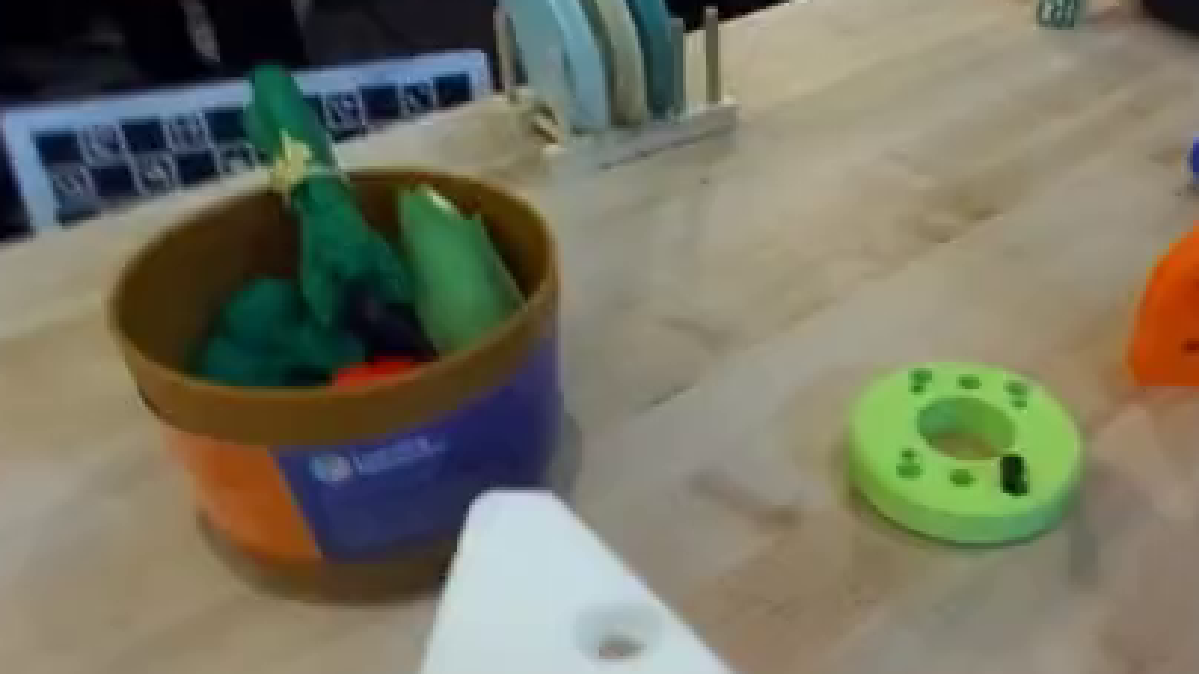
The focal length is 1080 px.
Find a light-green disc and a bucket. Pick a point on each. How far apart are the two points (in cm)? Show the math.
Light-green disc: at (966, 437), depth ~ 42.8 cm
Bucket: at (339, 473), depth ~ 31.7 cm
Gap across the image ~ 20.5 cm
Depth gap = 42.8 - 31.7 = 11.1 cm
Distance = sqrt(gap across the image**2 + depth gap**2) = sqrt(20.5**2 + 11.1**2) = 23.3 cm
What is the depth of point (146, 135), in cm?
143.1
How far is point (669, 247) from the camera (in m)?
0.553
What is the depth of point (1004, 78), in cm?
73.6
